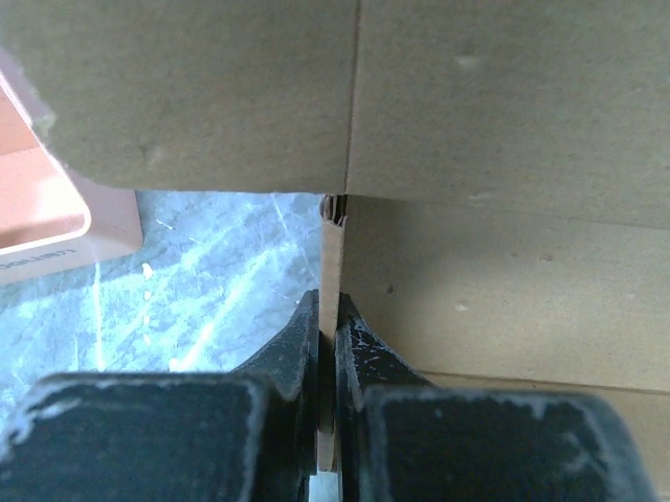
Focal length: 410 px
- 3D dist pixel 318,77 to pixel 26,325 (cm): 19.0
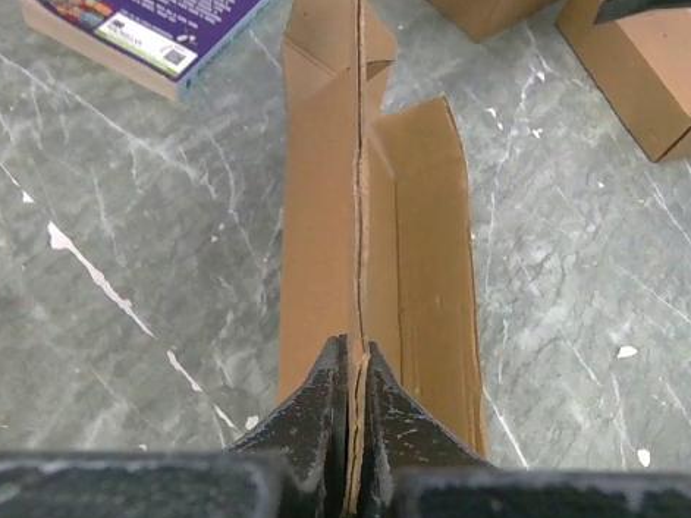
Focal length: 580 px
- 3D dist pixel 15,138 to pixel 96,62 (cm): 8.6
